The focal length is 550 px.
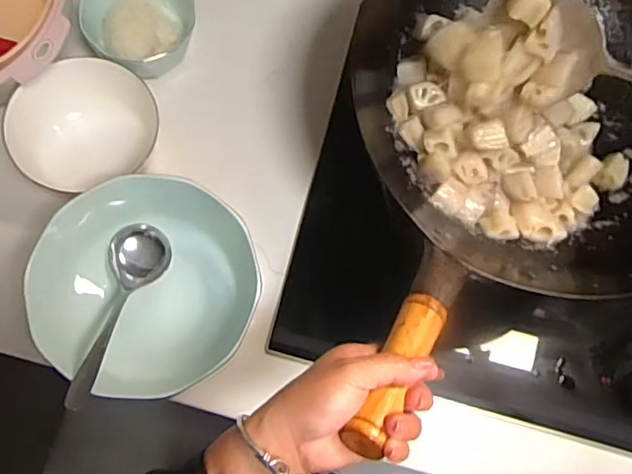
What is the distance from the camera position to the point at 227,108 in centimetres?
65.2

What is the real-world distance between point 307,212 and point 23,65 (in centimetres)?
32.0

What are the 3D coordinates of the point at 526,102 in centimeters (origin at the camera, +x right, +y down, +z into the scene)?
(17.6, -11.4, 49.3)

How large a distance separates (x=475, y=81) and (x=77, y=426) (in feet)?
3.48

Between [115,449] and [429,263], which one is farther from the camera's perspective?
[115,449]

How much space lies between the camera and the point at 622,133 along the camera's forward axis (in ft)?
1.95

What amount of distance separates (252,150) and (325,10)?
0.21 m

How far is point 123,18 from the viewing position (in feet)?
2.00

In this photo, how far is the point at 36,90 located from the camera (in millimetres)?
532

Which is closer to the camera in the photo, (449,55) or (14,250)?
(449,55)

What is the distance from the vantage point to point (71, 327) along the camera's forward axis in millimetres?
513

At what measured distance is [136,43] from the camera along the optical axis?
0.60 meters

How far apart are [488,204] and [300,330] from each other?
0.715ft

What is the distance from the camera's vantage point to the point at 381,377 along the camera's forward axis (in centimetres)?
34.6

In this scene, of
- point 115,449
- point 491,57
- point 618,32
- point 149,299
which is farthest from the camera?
point 115,449

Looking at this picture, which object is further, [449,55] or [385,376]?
[449,55]

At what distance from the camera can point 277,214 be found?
0.61 m

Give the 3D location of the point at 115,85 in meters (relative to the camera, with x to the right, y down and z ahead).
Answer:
(-0.216, -0.162, 0.577)

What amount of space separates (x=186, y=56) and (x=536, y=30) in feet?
1.26

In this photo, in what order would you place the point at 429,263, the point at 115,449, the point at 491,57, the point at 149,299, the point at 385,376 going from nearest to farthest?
the point at 385,376 → the point at 429,263 → the point at 491,57 → the point at 149,299 → the point at 115,449

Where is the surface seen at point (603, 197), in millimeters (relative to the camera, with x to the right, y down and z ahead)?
(276, -37, 571)

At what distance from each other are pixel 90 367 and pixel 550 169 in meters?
0.46

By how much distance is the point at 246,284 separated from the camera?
550 millimetres
